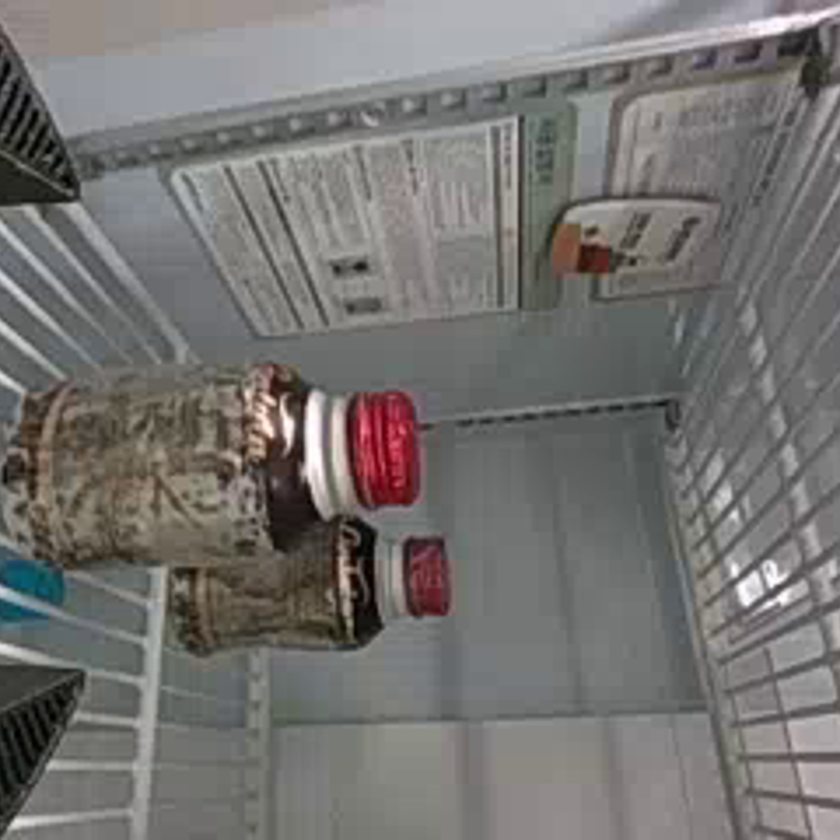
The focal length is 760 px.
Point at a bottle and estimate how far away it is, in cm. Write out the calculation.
Pixel: (355, 579)
Edges: (172, 588), (445, 581)
Apparent size = sqrt((445 - 172)**2 + (588 - 581)**2) = 273 px
Real size ~ 12.5 cm
Depth = focal length * real size / apparent size = 760 * 12.5 / 273 = 34.8 cm
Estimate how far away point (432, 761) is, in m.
0.454
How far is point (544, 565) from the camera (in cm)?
49.5
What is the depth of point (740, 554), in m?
0.405
